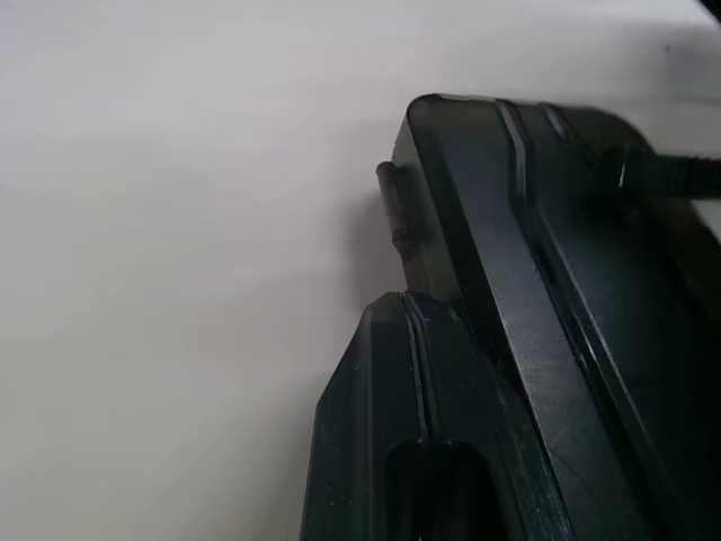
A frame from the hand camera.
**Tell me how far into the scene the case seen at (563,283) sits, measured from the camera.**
About 9.0cm.

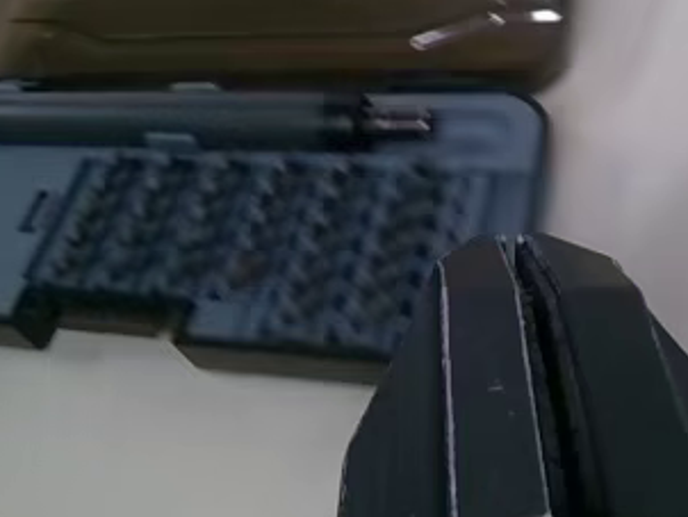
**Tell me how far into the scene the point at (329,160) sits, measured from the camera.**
About 22.3cm.

